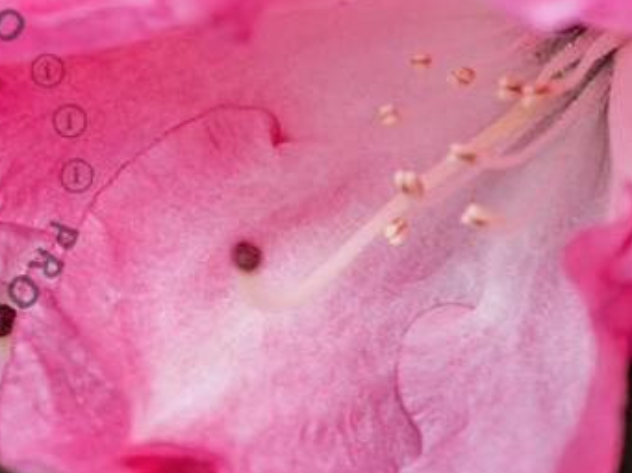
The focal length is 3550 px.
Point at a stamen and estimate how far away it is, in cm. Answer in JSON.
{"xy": [404, 201], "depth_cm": 20.7}
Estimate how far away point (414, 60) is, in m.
0.210
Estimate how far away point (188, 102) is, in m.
0.207
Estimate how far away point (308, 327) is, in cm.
20.7
